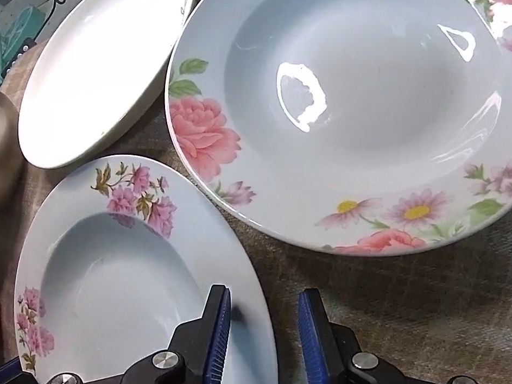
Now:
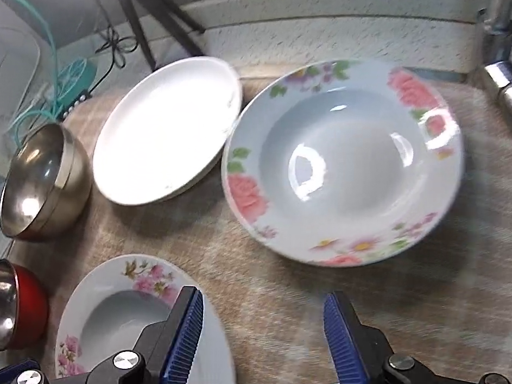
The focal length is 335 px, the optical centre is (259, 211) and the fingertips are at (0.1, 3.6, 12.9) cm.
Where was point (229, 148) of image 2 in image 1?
[173, 61]
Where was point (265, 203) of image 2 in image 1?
[234, 142]
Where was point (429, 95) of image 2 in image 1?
out of view
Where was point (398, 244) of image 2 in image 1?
[483, 206]
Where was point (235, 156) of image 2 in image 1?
[184, 73]
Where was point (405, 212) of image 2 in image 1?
[477, 149]
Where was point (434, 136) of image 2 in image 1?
[505, 27]
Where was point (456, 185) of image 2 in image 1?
out of view
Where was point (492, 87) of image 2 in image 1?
out of view
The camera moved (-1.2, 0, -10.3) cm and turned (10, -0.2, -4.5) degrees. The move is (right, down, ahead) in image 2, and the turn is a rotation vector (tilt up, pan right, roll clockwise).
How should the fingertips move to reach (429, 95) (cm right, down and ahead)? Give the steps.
In image 1: out of view, so can't triangulate
Depth by eye ~ 22.3 cm
Right of the camera ~ 13.1 cm
Down from the camera ~ -9.0 cm
Offset = (right, down, depth) - fingertips = (13.1, -9.0, 22.3) - (0.1, 3.6, 12.9) = (13.0, -12.6, 9.4) cm
Between the fingers? no
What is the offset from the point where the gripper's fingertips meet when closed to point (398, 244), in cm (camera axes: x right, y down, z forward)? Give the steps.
In image 1: (483, 206)
Lens distortion: too large to triangulate
Depth by eye ~ 19.3 cm
Right of the camera ~ 8.5 cm
Down from the camera ~ 2.0 cm
Offset = (right, down, depth) - fingertips = (8.5, 2.0, 19.3) - (0.1, 3.6, 12.9) = (8.4, -1.6, 6.4) cm
Between the fingers? no
